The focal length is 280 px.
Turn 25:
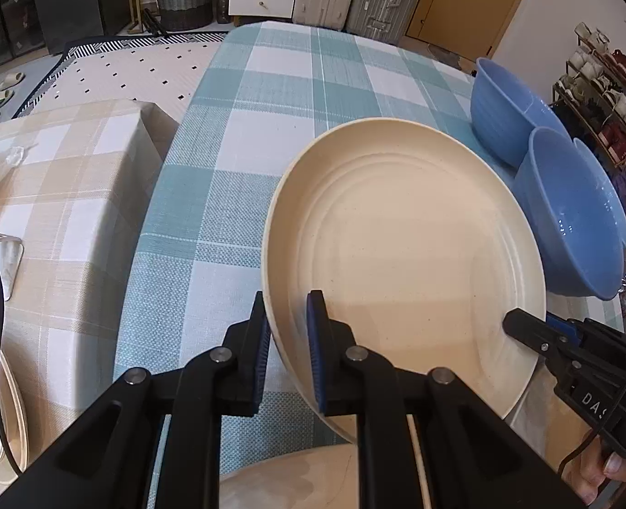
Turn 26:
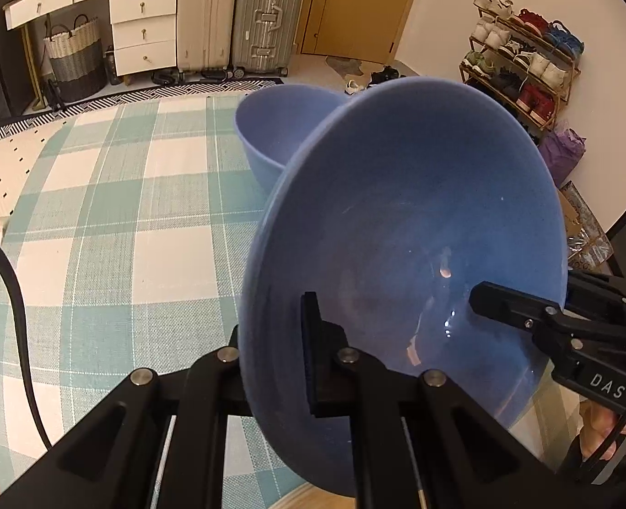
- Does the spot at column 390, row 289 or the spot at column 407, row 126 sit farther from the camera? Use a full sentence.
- As for the spot at column 390, row 289 and the spot at column 407, row 126, the farther away is the spot at column 390, row 289.
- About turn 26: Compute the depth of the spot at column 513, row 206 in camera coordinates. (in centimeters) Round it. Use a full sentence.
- The camera sees the spot at column 513, row 206 at a depth of 12cm.
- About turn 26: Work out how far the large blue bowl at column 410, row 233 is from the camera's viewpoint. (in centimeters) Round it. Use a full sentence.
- By my estimate, the large blue bowl at column 410, row 233 is 14cm from the camera.
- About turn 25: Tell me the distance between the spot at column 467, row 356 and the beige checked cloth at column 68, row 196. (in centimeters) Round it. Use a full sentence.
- The real-world distance between the spot at column 467, row 356 and the beige checked cloth at column 68, row 196 is approximately 40cm.
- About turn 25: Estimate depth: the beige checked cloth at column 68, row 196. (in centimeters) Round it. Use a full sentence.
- By my estimate, the beige checked cloth at column 68, row 196 is 22cm from the camera.
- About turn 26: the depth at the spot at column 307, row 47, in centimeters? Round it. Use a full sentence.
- Along the camera's viewing axis, the spot at column 307, row 47 is 160cm out.
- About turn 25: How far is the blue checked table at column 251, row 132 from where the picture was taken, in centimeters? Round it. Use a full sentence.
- The distance from the camera to the blue checked table at column 251, row 132 is 21cm.
